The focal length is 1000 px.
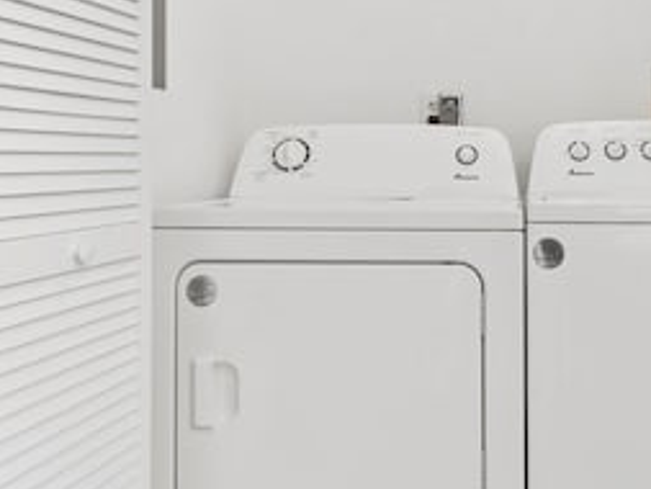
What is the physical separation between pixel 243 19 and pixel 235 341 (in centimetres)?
106

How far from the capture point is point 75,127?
1542 millimetres

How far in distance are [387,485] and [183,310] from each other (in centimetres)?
50

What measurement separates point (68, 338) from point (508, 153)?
1130 mm

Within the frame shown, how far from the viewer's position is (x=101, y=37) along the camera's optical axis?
5.35 ft

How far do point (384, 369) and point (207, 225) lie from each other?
0.42 m

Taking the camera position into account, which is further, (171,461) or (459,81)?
(459,81)

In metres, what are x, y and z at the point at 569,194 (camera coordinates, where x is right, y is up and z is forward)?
(0.54, 0.11, 2.16)

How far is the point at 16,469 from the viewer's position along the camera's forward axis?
1.37 m

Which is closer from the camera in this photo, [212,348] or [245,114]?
[212,348]

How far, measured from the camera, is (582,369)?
5.87 ft

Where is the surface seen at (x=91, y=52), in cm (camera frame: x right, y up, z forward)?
(-35, 29, 159)

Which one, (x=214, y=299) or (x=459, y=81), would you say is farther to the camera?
(x=459, y=81)

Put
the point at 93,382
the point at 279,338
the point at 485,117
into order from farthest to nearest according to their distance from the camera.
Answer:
the point at 485,117
the point at 279,338
the point at 93,382

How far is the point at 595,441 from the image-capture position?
1788 mm

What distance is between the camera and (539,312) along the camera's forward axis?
1.80m

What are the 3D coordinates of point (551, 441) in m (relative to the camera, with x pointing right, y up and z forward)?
(0.41, -0.36, 1.80)

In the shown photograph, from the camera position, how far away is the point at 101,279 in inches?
64.6

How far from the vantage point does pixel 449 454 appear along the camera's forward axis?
1848 millimetres

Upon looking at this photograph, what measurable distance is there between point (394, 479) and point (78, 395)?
61cm

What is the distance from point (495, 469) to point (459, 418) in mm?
115

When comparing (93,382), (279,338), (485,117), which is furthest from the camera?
(485,117)

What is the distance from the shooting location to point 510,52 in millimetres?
2554
